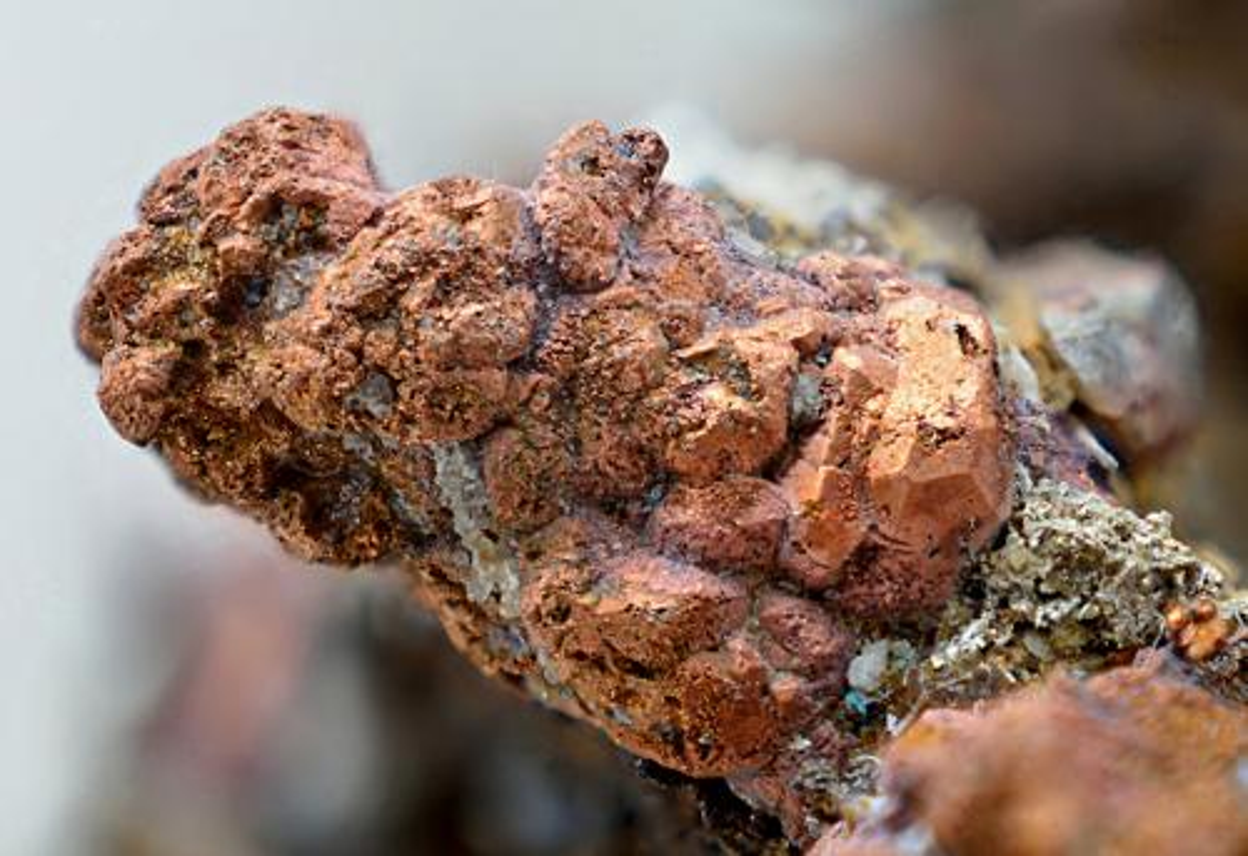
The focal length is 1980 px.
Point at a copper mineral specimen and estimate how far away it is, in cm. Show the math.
Location: (567, 418)
Endpoints: (103, 260), (957, 560)
Size in the image = √((957 − 103)² + (560 − 260)²) = 905 px
Actual size ≈ 1.9 cm
Distance from the camera = focal length × actual size ÷ size in the image = 1980 × 1.9 ÷ 905 = 4.2 cm
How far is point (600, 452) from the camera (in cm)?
4.1
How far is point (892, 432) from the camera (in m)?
0.041
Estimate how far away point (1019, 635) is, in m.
0.041
